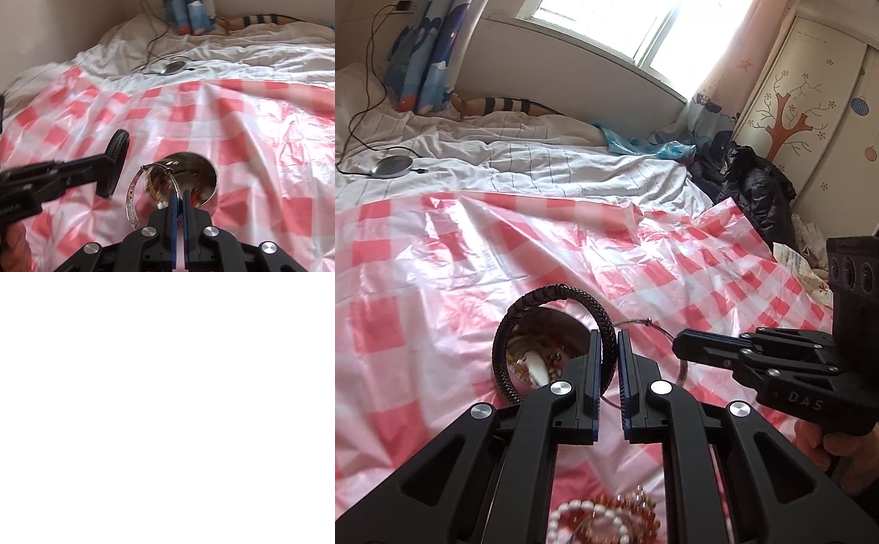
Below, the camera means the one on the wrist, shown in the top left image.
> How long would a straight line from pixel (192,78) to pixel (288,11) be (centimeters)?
I get 74.5 cm.
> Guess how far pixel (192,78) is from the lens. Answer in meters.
Somewhere near 0.545 m.
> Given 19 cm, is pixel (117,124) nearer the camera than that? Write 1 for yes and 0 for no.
0
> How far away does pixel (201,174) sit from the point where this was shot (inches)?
Roughly 10.4 in.
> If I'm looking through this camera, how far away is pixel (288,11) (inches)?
Around 25.4 in.
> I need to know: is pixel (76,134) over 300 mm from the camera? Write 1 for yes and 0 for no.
1
